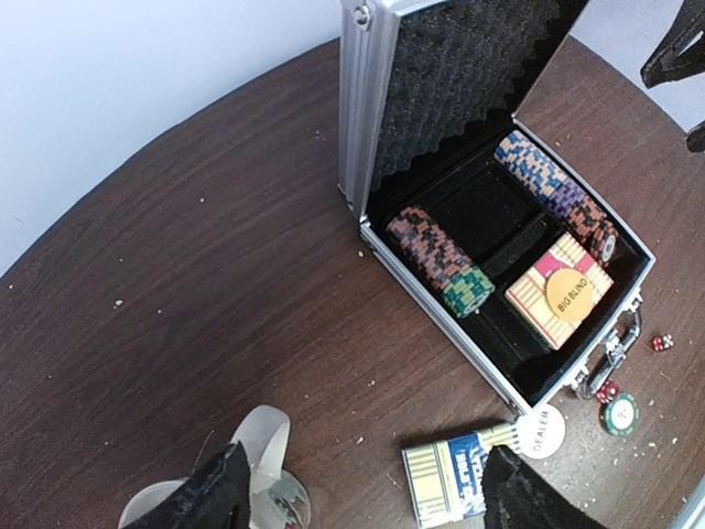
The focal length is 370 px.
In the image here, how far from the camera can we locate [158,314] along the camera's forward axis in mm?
319

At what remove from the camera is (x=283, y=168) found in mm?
369

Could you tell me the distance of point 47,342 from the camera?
31.2cm

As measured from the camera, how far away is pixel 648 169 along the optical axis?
0.358m

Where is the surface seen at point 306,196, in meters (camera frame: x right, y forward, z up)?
(-0.054, 0.355, 0.077)

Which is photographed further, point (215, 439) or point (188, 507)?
point (215, 439)

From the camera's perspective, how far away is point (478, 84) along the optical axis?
0.252 meters

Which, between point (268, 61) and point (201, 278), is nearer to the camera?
point (201, 278)

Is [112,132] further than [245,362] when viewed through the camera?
Yes

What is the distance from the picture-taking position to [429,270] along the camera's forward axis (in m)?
0.285

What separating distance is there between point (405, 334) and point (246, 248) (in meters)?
0.167

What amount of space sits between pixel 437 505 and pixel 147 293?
0.323m

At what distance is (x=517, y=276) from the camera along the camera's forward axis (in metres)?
0.297

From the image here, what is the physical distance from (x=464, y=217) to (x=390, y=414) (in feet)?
0.588

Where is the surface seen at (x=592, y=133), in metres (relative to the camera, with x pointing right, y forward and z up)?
(0.285, 0.377, 0.175)

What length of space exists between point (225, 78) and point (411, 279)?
14.07 inches

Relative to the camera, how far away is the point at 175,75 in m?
0.360

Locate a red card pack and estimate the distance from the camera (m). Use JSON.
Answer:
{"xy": [545, 303], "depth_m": 0.281}
